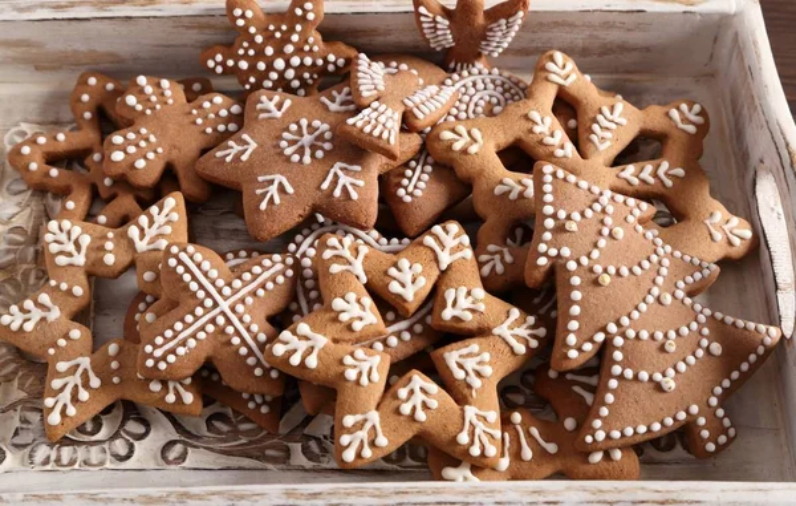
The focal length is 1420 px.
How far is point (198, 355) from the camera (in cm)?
49.7
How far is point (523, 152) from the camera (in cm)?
55.2
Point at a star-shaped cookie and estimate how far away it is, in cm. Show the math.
Position in the image: (300, 162)
Endpoints: (202, 160), (417, 152)
Span in the image = √((417 - 202)² + (160 - 152)²) = 215 px
Actual span ≈ 8.0 cm
Depth = focal length · actual span / span in the image = 1420 · 8.0 / 215 = 52.8 cm
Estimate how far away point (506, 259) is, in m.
0.516
